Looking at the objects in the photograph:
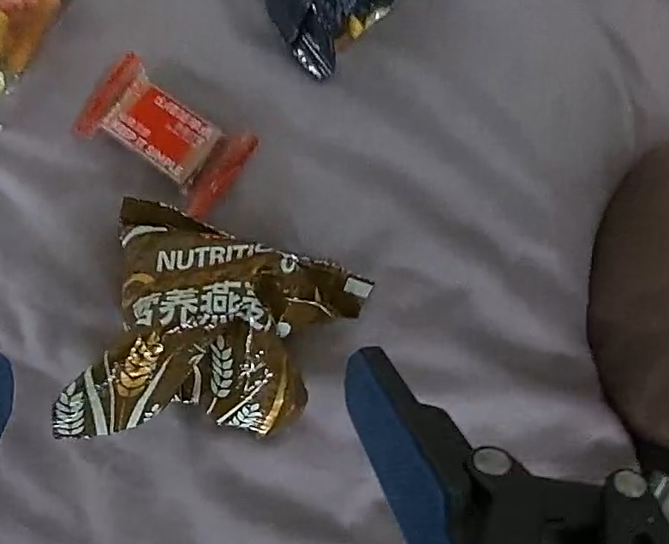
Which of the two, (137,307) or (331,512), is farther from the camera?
(331,512)

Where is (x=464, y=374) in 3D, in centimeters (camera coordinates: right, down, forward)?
(4.7, 3.6, 18.0)

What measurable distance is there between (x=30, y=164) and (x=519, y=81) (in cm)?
19.5

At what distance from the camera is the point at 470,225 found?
0.186 meters

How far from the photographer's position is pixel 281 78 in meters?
0.184

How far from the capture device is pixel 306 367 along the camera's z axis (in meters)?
0.175

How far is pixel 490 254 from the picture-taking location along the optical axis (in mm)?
186

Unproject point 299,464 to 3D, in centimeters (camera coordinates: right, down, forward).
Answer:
(-0.9, 6.5, 17.1)

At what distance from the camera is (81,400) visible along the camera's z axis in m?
0.123

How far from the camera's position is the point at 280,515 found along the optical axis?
0.168 meters

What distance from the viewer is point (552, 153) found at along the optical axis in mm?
192

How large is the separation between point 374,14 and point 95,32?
0.369 ft

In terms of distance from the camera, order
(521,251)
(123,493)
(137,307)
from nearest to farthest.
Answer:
(137,307), (123,493), (521,251)

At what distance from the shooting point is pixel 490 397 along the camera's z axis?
0.180 metres

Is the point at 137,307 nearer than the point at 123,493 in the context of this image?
Yes

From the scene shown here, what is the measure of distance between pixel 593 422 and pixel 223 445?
0.473ft
